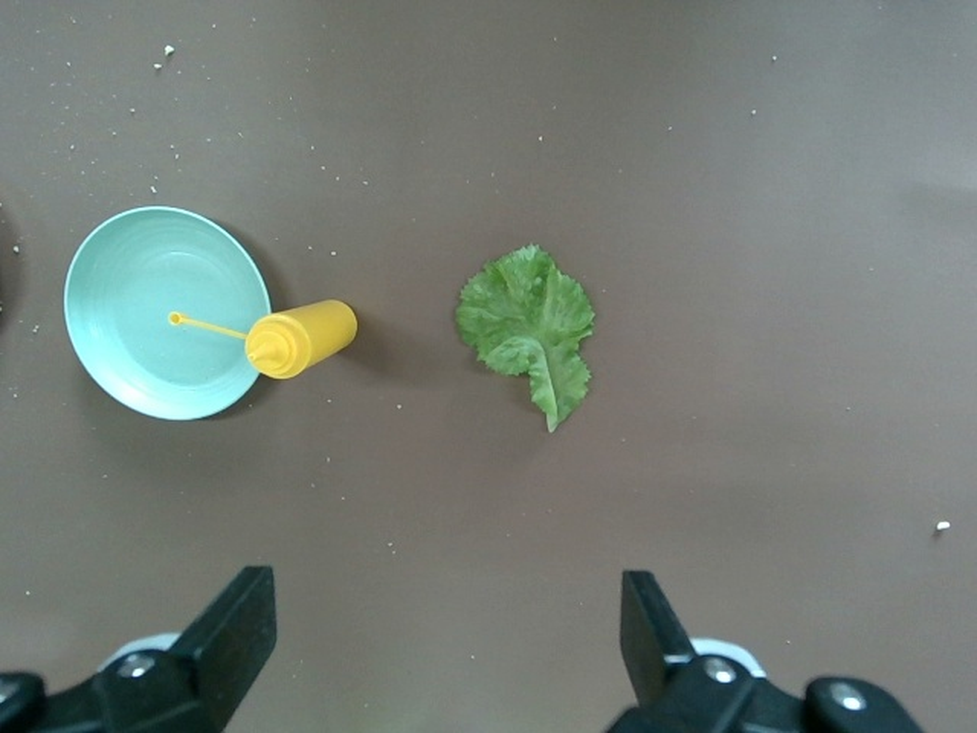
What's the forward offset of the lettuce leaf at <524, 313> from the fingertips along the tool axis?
About 390 millimetres along the axis.
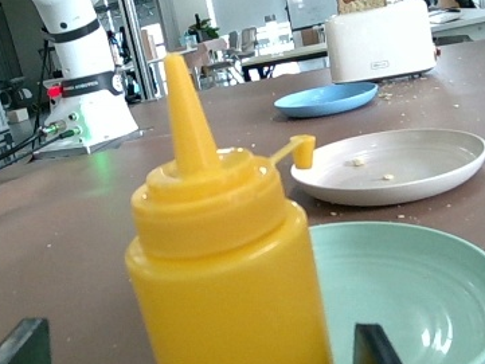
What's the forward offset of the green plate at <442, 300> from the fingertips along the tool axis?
About 131 millimetres along the axis.
